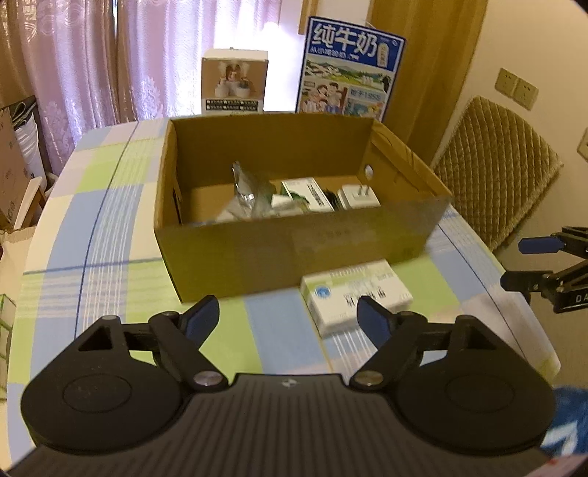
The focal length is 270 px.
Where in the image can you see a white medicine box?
(354, 295)

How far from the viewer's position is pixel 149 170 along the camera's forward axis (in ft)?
1.48

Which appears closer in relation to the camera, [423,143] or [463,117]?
[463,117]

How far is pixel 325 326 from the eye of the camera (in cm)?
27.3

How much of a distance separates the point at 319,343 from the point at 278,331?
1.90 inches

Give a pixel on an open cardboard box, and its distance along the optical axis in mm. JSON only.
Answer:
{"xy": [294, 252], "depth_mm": 275}

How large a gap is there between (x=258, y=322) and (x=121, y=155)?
0.45 m

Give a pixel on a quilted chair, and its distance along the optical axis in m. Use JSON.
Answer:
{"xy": [493, 172], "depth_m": 0.714}

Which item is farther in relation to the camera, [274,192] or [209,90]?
[209,90]

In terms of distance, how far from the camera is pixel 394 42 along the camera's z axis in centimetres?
47.3

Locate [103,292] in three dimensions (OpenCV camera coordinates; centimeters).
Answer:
(-23.7, 7.6, 28.0)

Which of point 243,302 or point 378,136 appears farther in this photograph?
point 378,136

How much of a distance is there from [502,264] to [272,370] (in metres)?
0.94

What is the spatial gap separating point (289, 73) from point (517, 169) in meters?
1.02

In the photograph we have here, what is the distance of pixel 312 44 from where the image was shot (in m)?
0.51

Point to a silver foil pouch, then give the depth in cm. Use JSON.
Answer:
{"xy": [244, 185], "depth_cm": 34.8}

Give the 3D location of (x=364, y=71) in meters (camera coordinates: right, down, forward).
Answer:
(0.170, -0.374, 0.537)

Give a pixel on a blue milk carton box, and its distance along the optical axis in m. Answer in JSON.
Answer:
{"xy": [349, 69], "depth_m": 0.540}

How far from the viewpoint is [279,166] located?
0.45m

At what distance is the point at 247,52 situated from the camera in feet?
1.54

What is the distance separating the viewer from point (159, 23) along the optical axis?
92.0 cm

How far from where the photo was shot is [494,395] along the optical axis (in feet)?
0.14

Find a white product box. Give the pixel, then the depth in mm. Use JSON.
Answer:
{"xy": [233, 83], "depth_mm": 469}
